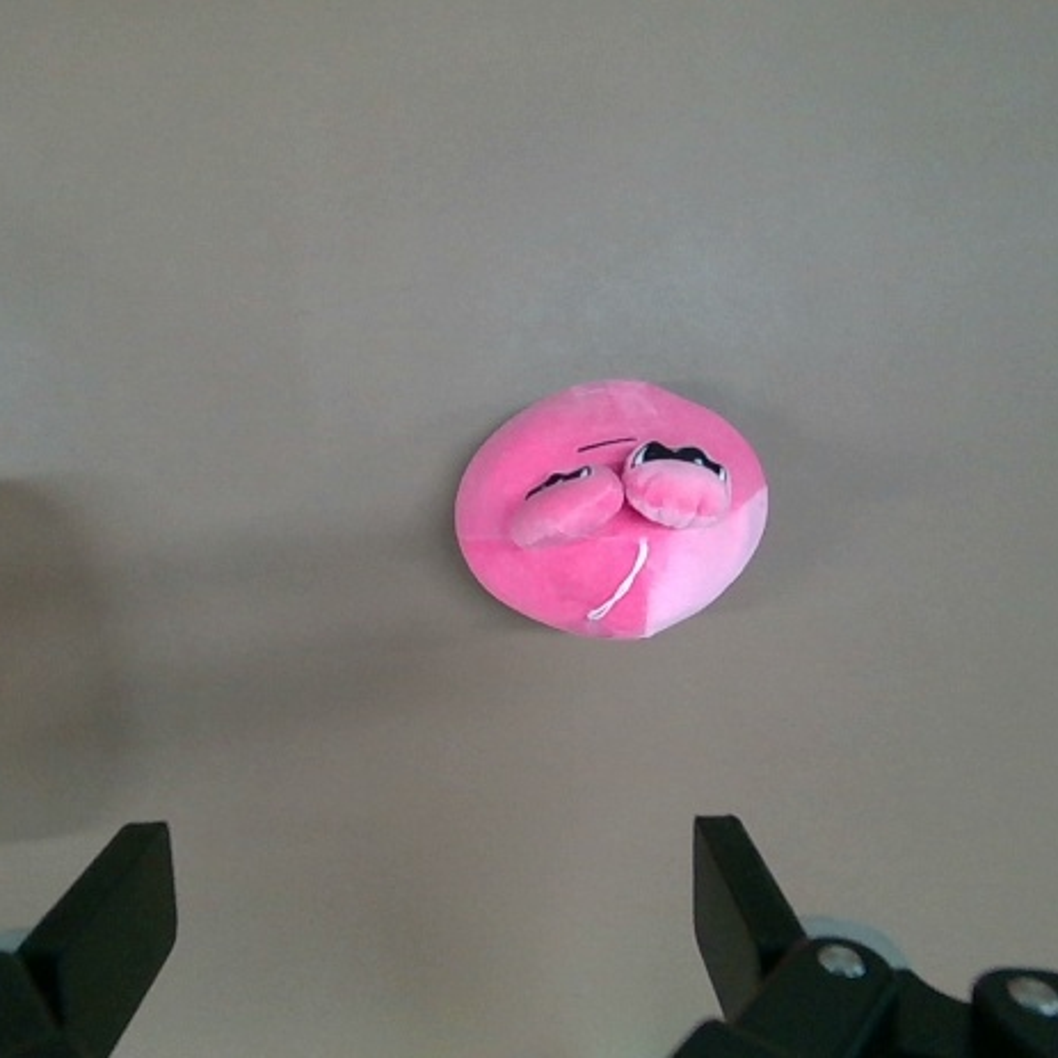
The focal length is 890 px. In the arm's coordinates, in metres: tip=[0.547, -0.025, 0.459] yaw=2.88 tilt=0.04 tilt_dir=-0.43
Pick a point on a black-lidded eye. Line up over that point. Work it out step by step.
Black-lidded eye: at (652, 451)
Going straight down, the gripper lands at: (493, 549)
Offset right in the image ≈ 0.084 m
Offset up in the image ≈ 0.058 m
Image right, in the arm's axes = (cos(yaw), sin(yaw)) = (cos(2.88), sin(2.88)) = (-0.966, 0.259)
Image up, in the arm's axes = (-sin(yaw), cos(yaw)) = (-0.259, -0.966)
Move = offset right · image right + offset up · image up = 0.084 · (-0.966, 0.259) + 0.058 · (-0.259, -0.966) = (-0.096, -0.034) m
Target = tip + move = (0.547, -0.025) + (-0.096, -0.034) = (0.451, -0.059) m
Distance to move = √((-0.096)² + (-0.034)²) = 0.102 m
Lined up to begin with (within 0.02 m)? 0.102 ≥ 0.02, so no
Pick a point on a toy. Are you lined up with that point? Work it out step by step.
Toy: at (611, 508)
Going straight down, the gripper lands at: (493, 549)
Offset right in the image ≈ 0.061 m
Offset up in the image ≈ 0.031 m
Image right, in the arm's axes = (cos(yaw), sin(yaw)) = (cos(2.88), sin(2.88)) = (-0.966, 0.259)
Image up, in the arm's axes = (-sin(yaw), cos(yaw)) = (-0.259, -0.966)
Move = offset right · image right + offset up · image up = 0.061 · (-0.966, 0.259) + 0.031 · (-0.259, -0.966) = (-0.067, -0.014) m
Target = tip + move = (0.547, -0.025) + (-0.067, -0.014) = (0.480, -0.039) m
Distance to move = √((-0.067)² + (-0.014)²) = 0.068 m
Lined up (within 0.02 m)? 0.068 ≥ 0.02, so no
